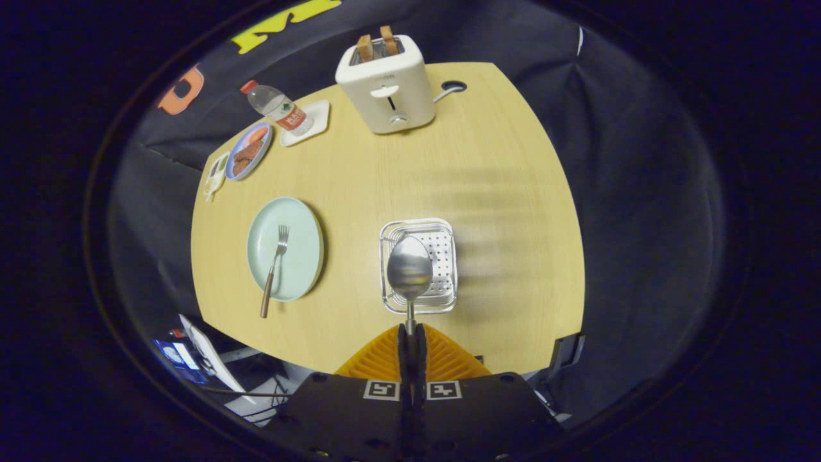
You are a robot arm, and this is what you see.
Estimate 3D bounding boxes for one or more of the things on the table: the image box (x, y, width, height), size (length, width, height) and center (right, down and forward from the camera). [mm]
light green plate: [247, 197, 77, 105]; [217, 206, 16]; [-249, 37, 336] mm

